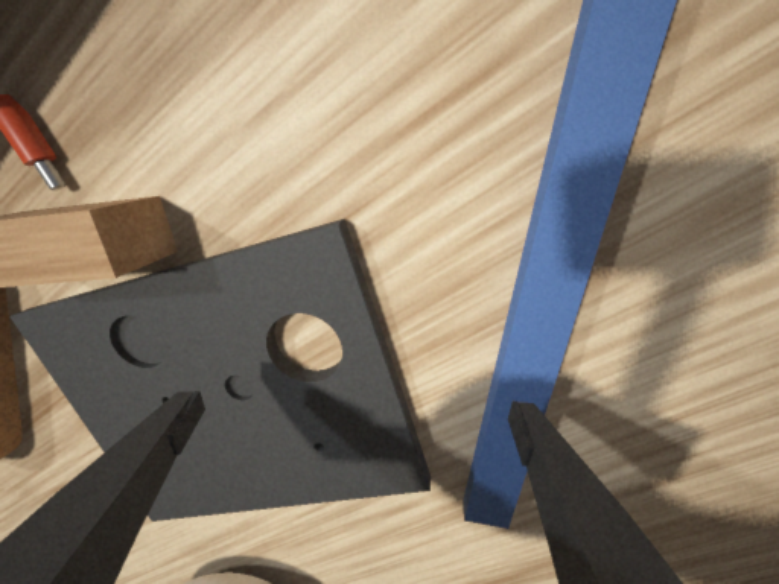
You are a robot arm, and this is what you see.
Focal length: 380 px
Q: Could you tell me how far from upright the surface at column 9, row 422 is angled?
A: 0°
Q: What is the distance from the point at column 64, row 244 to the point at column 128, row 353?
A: 7 cm
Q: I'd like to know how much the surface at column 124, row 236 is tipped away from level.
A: 90°
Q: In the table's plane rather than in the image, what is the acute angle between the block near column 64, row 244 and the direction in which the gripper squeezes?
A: 9°
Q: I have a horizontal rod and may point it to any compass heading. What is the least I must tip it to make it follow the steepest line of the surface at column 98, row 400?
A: 0°
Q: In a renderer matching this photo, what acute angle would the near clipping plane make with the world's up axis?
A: 67°
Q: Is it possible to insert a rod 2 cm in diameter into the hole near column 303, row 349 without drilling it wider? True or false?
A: True
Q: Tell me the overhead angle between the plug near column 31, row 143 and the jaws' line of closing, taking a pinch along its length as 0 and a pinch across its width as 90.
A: 67°
